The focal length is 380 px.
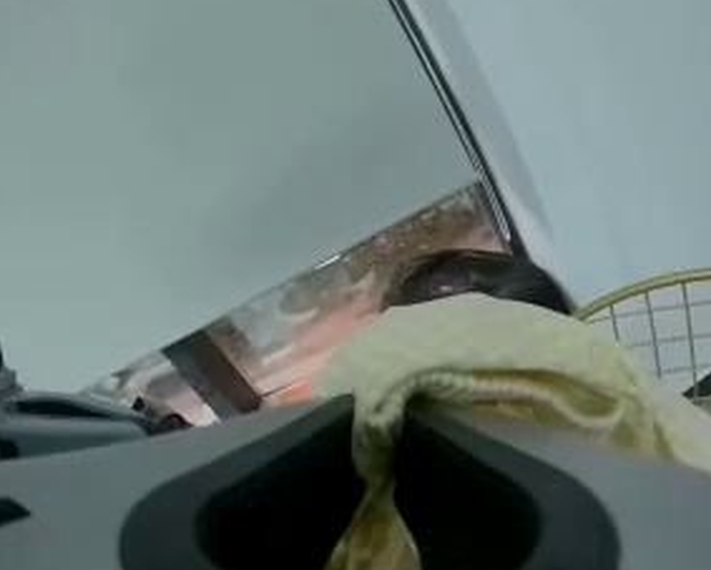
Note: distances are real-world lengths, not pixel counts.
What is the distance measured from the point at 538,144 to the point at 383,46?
36.7 centimetres

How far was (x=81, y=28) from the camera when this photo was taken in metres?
0.637

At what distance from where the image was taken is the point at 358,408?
10.4cm

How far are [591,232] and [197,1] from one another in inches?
34.98

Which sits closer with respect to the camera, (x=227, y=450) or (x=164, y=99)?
(x=227, y=450)

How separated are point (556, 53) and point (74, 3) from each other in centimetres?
100.6

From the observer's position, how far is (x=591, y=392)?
0.108 meters

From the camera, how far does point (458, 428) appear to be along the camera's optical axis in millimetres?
88

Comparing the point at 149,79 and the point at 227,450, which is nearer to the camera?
the point at 227,450

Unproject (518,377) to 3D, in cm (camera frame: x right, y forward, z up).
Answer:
(4.7, 10.7, -2.8)

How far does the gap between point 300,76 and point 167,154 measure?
334mm

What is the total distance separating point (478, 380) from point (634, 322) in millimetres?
761

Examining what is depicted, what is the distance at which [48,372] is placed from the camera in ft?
3.354

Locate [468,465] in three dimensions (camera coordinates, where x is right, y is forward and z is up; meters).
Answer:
(0.024, 0.079, -0.040)

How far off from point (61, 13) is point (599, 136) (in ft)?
3.774

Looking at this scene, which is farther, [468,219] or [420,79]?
[468,219]

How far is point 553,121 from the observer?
0.514 m

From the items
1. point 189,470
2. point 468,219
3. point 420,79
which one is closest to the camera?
point 189,470

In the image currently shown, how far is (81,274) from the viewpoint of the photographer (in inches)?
34.59

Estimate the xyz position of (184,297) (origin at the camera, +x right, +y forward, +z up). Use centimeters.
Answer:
(-40.8, 89.0, -3.8)

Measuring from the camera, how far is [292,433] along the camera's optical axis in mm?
92

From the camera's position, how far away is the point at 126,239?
83.5 centimetres

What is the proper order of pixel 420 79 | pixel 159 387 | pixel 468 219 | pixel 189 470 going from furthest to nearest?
pixel 159 387 → pixel 468 219 → pixel 420 79 → pixel 189 470
